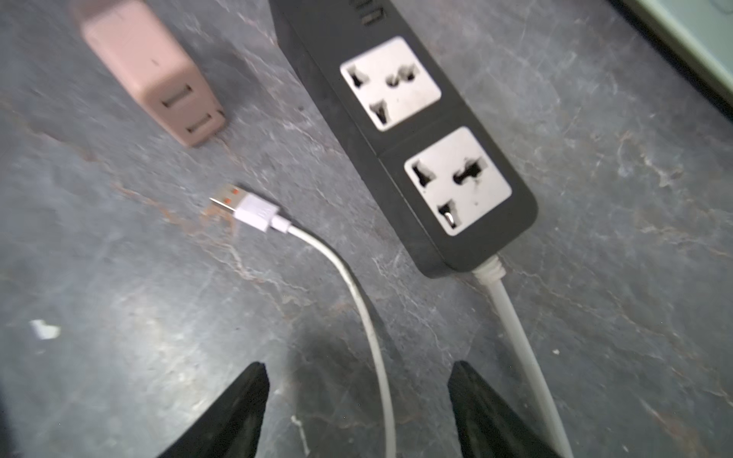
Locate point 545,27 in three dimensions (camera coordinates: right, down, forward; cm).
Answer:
(12.1, -12.1, 16.6)

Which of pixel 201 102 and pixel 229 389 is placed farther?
pixel 201 102

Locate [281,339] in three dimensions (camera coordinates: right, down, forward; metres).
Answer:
(-0.035, 0.047, 0.115)

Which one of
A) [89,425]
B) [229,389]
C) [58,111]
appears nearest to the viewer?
[229,389]

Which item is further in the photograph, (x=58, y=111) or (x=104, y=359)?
(x=58, y=111)

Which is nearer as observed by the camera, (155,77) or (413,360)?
(155,77)

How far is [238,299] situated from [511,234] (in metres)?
0.120

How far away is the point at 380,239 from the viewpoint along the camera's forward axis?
0.420 feet

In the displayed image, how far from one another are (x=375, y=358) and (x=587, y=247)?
0.125m

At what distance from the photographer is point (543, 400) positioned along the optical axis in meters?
0.113

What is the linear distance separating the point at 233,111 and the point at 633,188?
0.744ft

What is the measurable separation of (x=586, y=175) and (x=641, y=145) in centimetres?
4.4

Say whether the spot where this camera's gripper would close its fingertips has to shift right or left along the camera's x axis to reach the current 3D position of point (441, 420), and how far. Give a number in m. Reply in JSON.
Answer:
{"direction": "right", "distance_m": 0.036}

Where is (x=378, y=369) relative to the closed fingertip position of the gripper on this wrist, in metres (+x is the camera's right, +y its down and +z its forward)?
(0.007, 0.003, 0.009)

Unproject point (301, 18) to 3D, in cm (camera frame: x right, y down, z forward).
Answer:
(-2.6, -8.9, 11.6)

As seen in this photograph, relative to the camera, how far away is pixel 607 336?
0.416 ft

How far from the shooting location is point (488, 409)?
0.070m

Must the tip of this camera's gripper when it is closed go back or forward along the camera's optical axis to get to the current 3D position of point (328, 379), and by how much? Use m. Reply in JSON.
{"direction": "forward", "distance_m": 0.018}

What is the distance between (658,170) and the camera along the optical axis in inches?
5.90

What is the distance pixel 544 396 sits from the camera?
113 mm

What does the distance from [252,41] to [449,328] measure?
0.589ft

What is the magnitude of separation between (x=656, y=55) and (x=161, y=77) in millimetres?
283

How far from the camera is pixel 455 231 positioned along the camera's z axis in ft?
0.329

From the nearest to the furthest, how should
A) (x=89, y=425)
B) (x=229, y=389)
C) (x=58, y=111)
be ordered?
(x=229, y=389) → (x=89, y=425) → (x=58, y=111)

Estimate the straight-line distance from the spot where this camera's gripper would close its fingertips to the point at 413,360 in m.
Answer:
0.034

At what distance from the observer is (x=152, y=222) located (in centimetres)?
12.1

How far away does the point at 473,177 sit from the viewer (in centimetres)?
10.8
